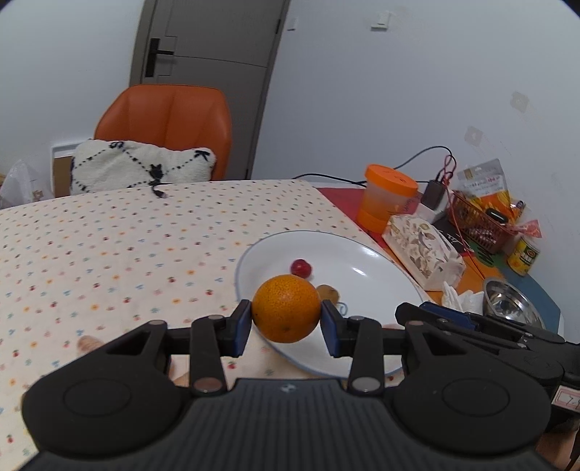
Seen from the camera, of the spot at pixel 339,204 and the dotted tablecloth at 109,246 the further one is the spot at pixel 339,204.
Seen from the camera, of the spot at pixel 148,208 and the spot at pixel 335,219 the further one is the spot at pixel 335,219.
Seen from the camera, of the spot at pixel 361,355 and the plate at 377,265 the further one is the plate at 377,265.
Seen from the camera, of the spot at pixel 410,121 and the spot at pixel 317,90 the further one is the spot at pixel 317,90.
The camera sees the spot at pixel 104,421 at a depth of 3.9 cm.
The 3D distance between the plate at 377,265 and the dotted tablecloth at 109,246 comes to 34.2 cm.
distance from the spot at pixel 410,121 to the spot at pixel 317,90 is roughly 57.2 cm
